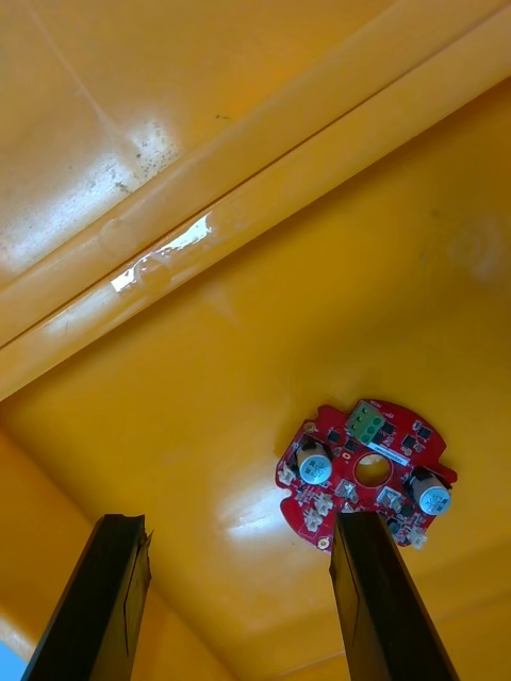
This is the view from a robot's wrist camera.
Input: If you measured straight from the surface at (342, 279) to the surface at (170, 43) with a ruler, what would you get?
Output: 121 millimeters
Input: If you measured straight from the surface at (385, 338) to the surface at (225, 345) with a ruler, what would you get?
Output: 78 millimeters
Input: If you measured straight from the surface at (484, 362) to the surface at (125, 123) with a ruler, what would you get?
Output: 200 millimeters
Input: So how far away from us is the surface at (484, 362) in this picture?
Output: 204 millimeters
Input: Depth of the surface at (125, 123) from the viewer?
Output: 177 millimeters
